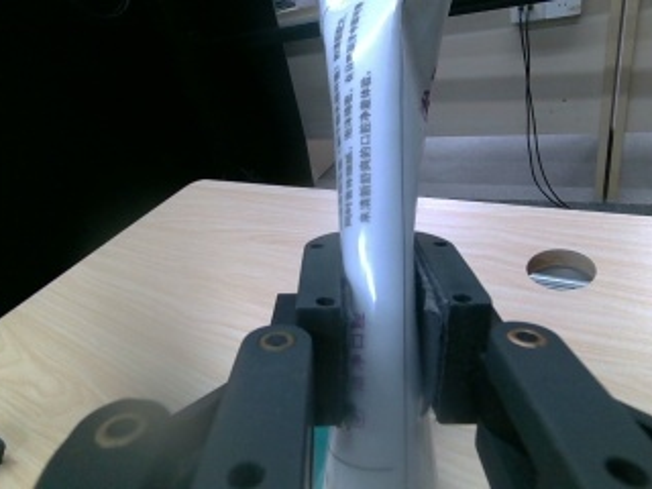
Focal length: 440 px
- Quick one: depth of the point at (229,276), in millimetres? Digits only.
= 468
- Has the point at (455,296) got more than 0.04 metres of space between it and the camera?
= Yep.
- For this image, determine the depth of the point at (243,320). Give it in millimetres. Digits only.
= 403
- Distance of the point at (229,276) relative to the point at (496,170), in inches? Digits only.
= 50.1
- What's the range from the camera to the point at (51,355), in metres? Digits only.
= 0.441
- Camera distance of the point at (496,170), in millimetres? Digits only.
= 1501
